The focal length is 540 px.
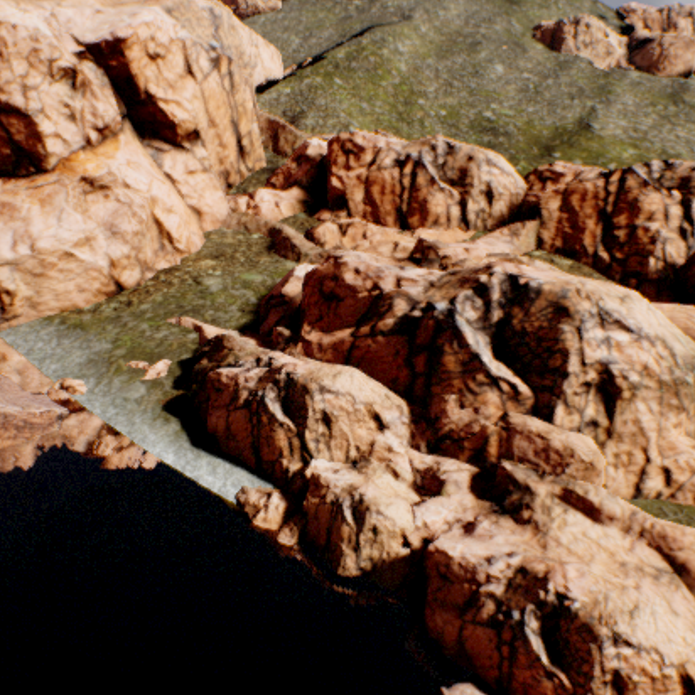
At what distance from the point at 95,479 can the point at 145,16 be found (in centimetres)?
3718

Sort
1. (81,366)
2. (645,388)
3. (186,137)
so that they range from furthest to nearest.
(186,137) > (81,366) > (645,388)

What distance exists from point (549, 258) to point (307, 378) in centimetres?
2724

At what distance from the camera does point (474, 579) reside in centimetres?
1591

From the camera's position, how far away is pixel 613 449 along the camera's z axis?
21342mm

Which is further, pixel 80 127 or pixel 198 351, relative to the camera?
pixel 80 127

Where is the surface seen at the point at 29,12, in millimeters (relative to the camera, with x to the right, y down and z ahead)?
(-23856, -24967, 39612)

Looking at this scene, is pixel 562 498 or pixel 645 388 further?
pixel 645 388

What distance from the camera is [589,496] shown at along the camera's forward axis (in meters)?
18.5

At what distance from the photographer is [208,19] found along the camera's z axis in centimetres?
4716

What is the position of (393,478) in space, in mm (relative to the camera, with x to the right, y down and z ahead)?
(1716, 5060, 20792)

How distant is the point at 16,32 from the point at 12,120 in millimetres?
5738

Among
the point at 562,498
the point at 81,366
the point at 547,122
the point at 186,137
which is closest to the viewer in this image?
the point at 562,498

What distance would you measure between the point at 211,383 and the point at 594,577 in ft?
52.8

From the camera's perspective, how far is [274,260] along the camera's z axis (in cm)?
3942

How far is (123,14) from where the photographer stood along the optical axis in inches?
1632

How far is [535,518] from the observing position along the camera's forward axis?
59.0ft

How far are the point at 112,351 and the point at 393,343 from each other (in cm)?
1547

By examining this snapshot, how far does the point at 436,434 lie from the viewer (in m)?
21.6

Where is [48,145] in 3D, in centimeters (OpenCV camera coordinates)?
(-2079, -1390, 3643)

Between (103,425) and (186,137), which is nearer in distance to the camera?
(103,425)

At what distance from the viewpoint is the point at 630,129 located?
70027 mm

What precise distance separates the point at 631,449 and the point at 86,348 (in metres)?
26.5
